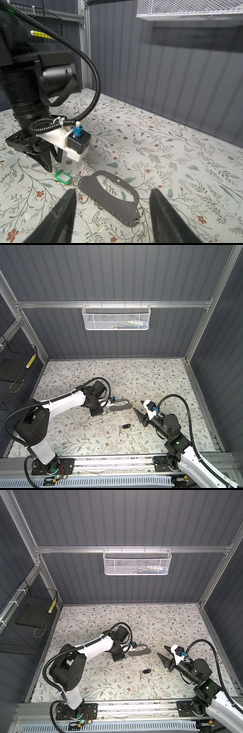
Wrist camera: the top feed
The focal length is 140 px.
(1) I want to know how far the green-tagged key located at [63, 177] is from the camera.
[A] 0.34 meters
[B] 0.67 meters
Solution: A
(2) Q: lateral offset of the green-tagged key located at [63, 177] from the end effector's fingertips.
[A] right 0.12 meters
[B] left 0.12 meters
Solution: B
